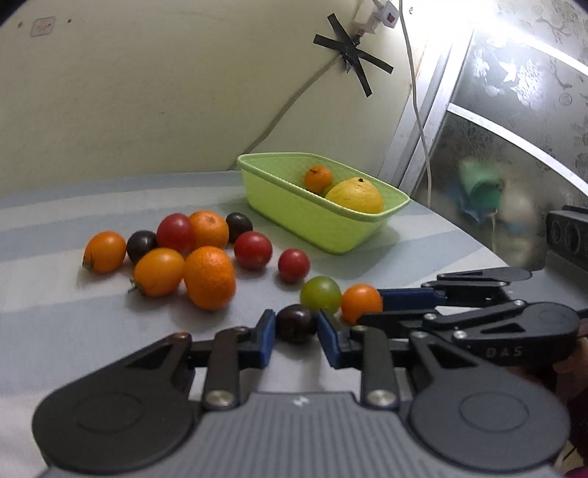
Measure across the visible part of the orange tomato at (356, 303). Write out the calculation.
Physical size ≈ 2.9 cm
Edge pixels: (341, 311), (379, 292)
Size in pixels = √((379 − 341)² + (311 − 292)²) = 42 px
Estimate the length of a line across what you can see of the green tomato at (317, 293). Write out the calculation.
Physical size ≈ 2.8 cm
Edge pixels: (300, 293), (342, 295)
Size in pixels = √((342 − 300)² + (295 − 293)²) = 42 px
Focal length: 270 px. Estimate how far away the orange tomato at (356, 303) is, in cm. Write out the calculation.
Distance = focal length × physical size / size in pixels = 270 × 2.9 / 42 = 18.6 cm
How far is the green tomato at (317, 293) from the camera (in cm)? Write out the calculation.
Distance = focal length × physical size / size in pixels = 270 × 2.8 / 42 = 18.0 cm
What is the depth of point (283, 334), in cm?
15.2
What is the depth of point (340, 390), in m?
0.14
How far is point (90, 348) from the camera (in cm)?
10.9
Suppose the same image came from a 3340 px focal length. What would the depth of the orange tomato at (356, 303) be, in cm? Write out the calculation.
Distance = focal length × physical size / size in pixels = 3340 × 2.9 / 42 = 230.6 cm
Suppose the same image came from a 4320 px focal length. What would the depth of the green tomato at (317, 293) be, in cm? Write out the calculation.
Distance = focal length × physical size / size in pixels = 4320 × 2.8 / 42 = 288.0 cm
